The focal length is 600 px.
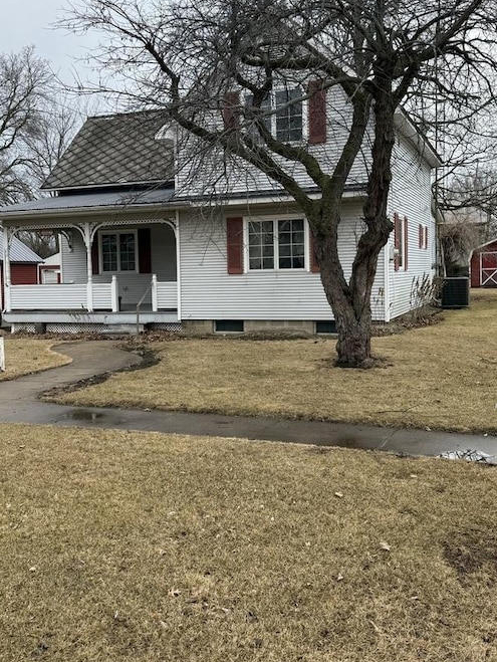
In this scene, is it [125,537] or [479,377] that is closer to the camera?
[125,537]

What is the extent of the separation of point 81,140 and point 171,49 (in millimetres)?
11046

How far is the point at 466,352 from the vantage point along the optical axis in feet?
38.0

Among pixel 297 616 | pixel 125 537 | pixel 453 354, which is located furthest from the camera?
pixel 453 354

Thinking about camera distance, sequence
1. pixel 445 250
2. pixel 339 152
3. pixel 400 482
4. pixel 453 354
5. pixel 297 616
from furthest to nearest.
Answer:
pixel 445 250 → pixel 339 152 → pixel 453 354 → pixel 400 482 → pixel 297 616

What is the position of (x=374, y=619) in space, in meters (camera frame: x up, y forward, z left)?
(-1.38, 2.99, -0.60)

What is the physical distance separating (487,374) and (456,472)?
474cm

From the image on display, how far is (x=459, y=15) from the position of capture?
818 centimetres

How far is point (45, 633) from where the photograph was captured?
2899 millimetres

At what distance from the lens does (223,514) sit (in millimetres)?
4241

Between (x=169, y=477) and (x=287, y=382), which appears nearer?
(x=169, y=477)

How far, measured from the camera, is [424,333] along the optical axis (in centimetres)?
1478

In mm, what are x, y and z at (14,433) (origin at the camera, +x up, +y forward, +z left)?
(-1102, 6573, 2528)

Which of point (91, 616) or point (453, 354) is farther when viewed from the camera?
point (453, 354)

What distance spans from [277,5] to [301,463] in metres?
6.35

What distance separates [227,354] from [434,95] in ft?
19.9

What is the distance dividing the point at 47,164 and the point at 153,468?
43036 mm

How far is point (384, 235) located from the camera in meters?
9.90

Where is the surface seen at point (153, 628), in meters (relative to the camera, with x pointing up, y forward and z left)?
(-1.40, 2.93, 0.45)

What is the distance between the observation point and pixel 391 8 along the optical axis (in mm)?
8266

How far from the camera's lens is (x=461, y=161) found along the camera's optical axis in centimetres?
2318

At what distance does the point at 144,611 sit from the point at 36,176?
140 ft

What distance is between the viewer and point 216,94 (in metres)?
8.59
